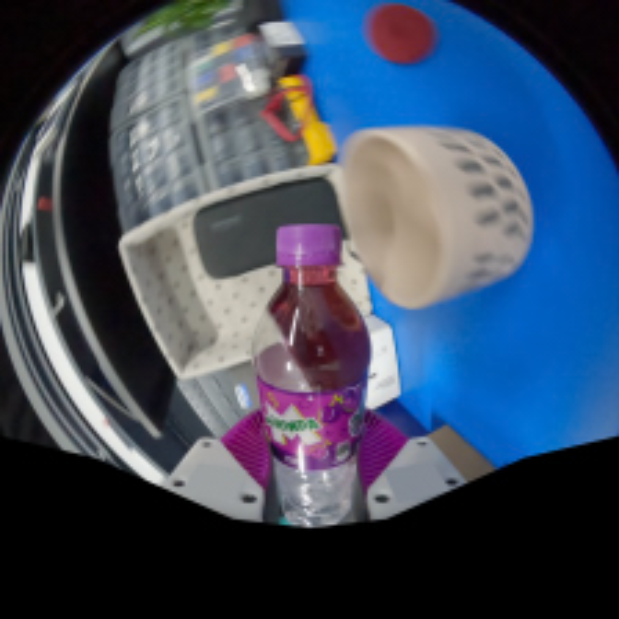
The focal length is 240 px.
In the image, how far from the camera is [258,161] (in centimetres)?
36.3

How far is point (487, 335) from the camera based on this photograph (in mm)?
161

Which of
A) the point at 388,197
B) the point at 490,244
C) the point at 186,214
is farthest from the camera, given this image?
the point at 186,214

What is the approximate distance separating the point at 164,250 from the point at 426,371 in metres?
0.44

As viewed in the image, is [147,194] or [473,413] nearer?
[473,413]

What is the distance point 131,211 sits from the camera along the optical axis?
0.32 meters

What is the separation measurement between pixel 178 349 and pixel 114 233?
32.3 centimetres

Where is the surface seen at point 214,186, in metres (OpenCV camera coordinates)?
(-0.164, -0.208, 0.351)

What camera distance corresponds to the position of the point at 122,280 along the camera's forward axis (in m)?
0.40

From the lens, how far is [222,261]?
30.9 cm

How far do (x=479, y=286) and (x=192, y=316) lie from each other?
423 millimetres

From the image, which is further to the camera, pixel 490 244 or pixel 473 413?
pixel 473 413

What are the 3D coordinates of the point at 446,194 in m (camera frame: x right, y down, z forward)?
(0.046, -0.039, 0.066)

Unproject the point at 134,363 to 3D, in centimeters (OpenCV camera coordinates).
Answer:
(-33.1, 10.3, 35.5)

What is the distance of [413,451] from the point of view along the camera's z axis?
0.09 metres

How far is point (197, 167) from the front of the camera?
1.098 ft

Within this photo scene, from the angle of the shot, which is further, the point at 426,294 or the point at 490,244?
the point at 426,294

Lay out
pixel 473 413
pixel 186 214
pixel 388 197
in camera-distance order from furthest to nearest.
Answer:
pixel 186 214 → pixel 473 413 → pixel 388 197

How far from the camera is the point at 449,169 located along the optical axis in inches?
2.58

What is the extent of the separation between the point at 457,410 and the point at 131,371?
0.51m

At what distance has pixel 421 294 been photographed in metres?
0.10

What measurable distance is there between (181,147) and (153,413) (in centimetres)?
48.9

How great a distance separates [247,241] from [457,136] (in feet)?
0.92
